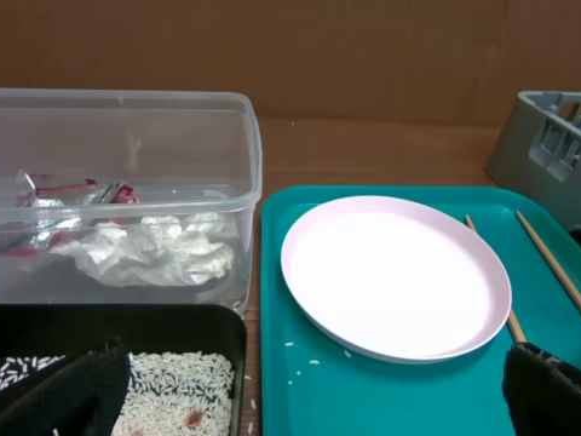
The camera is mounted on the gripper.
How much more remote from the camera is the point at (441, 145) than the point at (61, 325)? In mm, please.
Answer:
304 mm more distance.
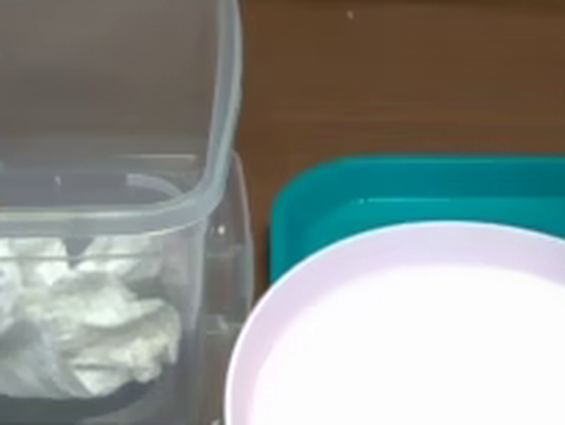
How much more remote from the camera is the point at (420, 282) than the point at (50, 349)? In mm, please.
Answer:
58 mm more distance.
